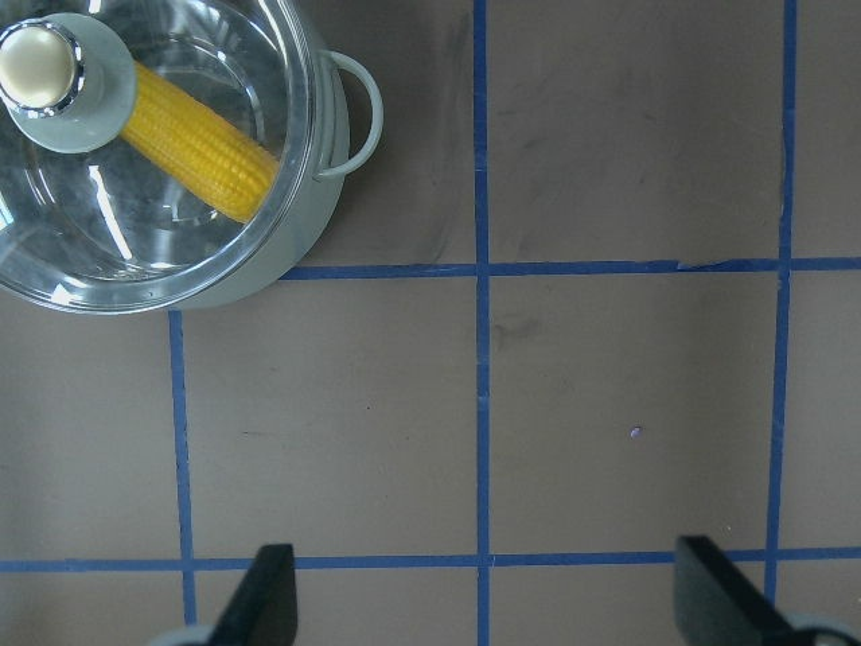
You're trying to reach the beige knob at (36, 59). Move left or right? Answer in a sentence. Horizontally, the beige knob at (36, 59) is offset from the gripper to the left.
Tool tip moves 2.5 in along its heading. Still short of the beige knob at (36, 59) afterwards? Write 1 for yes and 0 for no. 1
